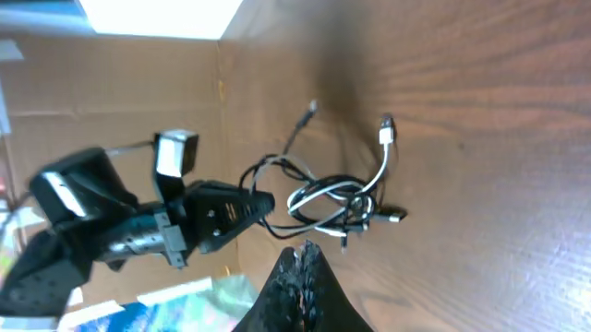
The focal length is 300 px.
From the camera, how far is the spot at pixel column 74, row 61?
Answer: Looks like 82.9 centimetres.
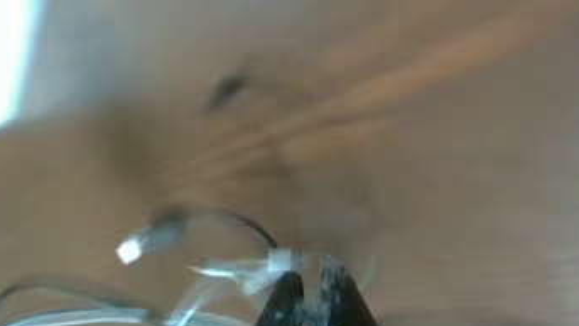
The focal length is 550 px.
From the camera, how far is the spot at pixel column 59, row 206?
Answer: Looks like 98.8 centimetres.
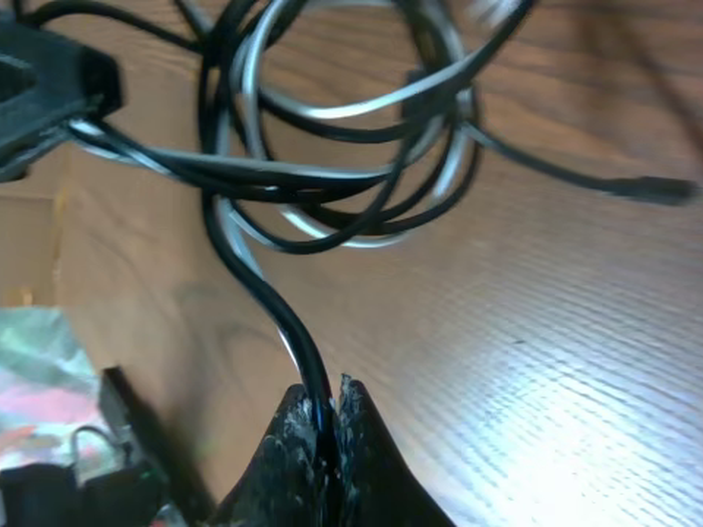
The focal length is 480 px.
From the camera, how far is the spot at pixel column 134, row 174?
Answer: Looks like 57.7 centimetres.
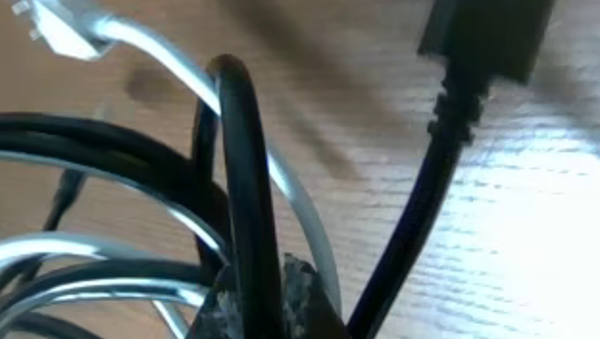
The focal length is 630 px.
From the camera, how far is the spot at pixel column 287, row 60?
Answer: Looks like 20.4 centimetres.
